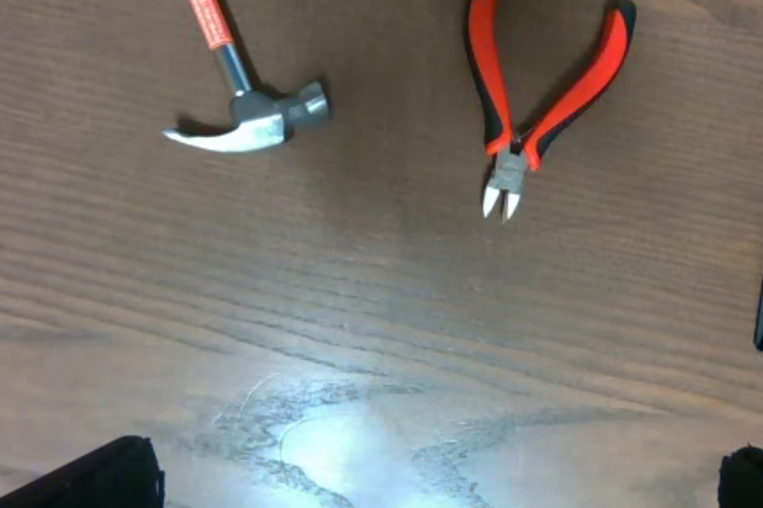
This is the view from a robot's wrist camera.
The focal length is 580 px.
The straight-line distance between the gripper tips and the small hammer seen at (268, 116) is 181 millimetres.
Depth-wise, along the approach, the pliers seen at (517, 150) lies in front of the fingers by 174 millimetres.
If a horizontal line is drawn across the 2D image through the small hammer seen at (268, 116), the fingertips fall below it.
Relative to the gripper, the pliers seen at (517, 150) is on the right.
